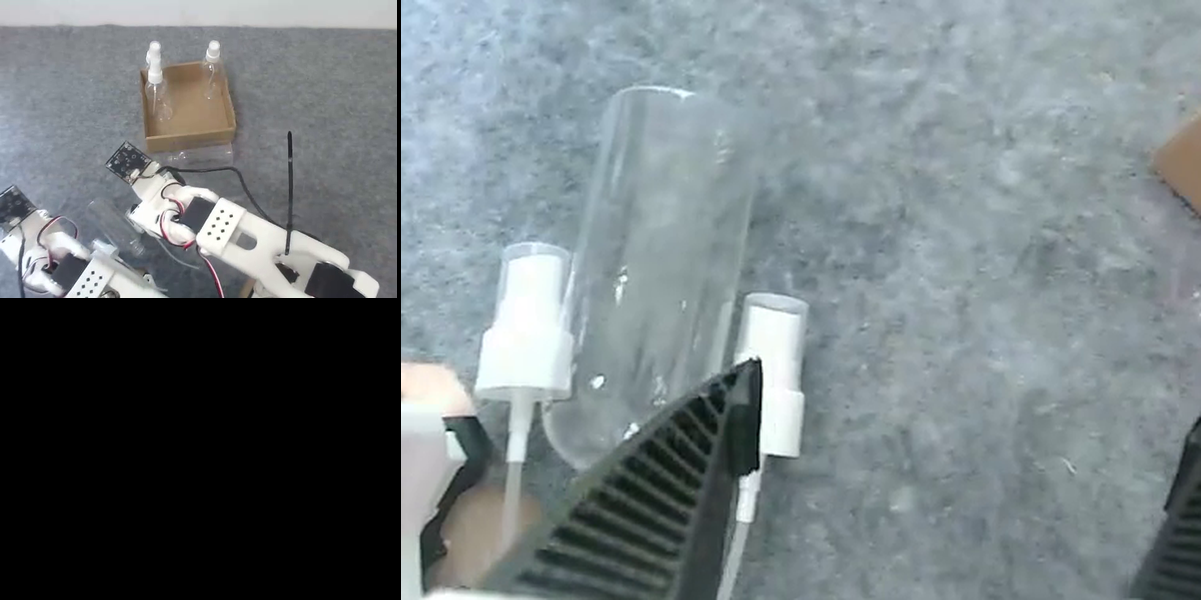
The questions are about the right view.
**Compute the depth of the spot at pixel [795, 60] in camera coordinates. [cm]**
22.8 cm

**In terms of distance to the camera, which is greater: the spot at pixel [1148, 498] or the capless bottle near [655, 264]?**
The capless bottle near [655, 264]

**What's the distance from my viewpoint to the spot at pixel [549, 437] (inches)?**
8.3 in

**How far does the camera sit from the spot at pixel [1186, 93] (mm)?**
211 mm

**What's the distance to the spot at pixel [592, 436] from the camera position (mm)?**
206 mm

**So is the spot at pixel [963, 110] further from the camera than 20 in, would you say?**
No

